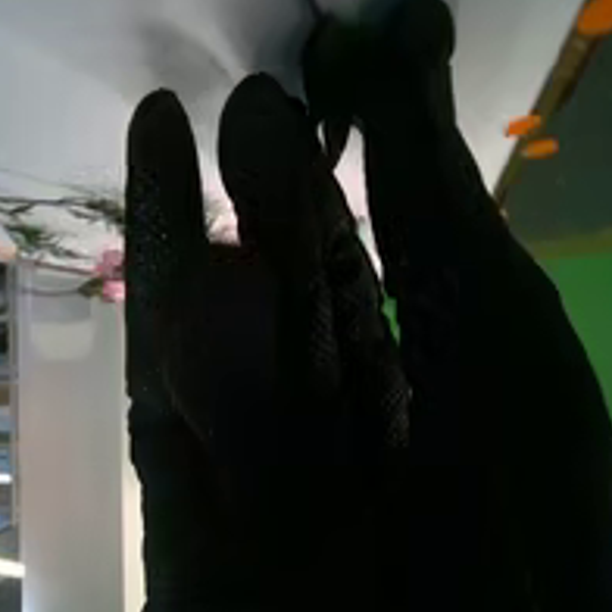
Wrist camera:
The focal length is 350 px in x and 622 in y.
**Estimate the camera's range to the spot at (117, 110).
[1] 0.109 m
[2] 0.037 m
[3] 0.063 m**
[1]

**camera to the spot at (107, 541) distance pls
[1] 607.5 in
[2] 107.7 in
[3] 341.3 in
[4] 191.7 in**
[2]

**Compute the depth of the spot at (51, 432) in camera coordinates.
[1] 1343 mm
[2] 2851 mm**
[2]

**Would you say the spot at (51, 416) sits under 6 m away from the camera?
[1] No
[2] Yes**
[2]

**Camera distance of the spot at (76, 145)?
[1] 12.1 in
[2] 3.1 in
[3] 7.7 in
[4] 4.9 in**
[4]

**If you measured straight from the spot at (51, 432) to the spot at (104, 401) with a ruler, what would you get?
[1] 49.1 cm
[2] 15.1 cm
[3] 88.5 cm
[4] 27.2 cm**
[1]

